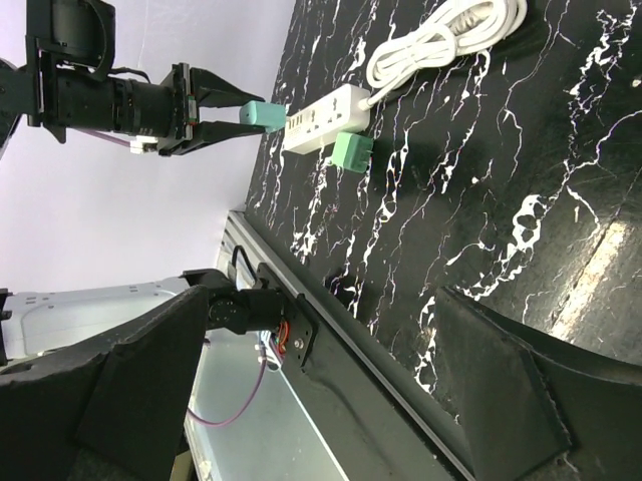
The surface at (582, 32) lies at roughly 28.0 centimetres from the camera.
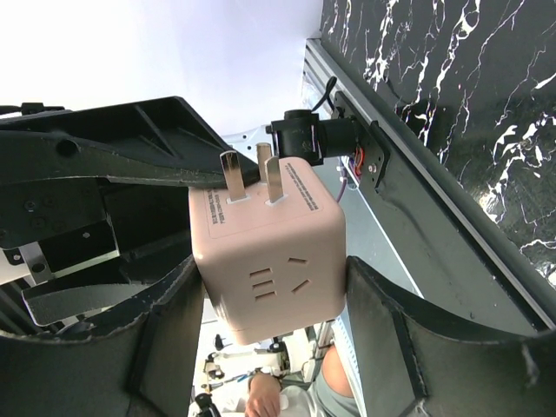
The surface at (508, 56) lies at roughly 28.5 centimetres from the camera.
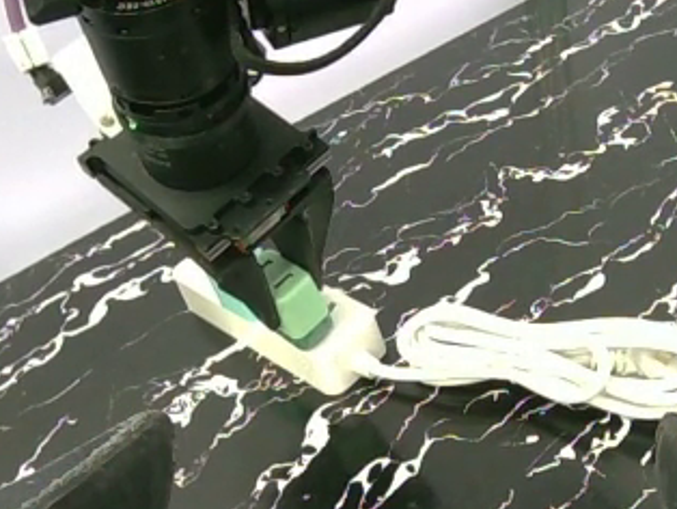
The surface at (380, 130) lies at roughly 71.8 centimetres from the camera.
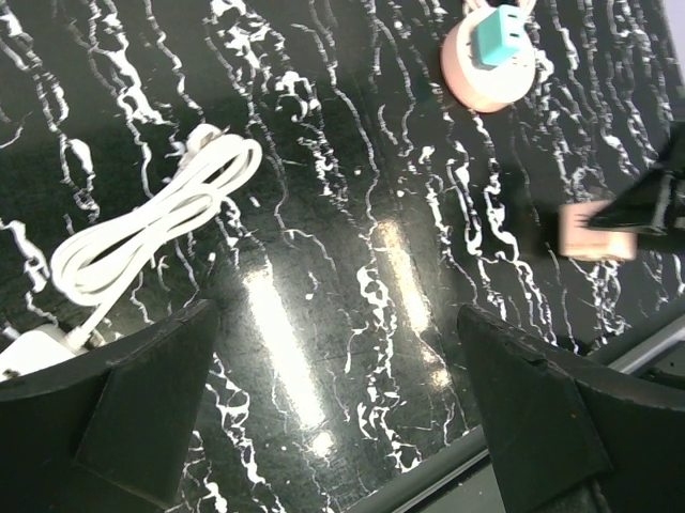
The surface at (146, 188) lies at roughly 32.8 centimetres from the camera.
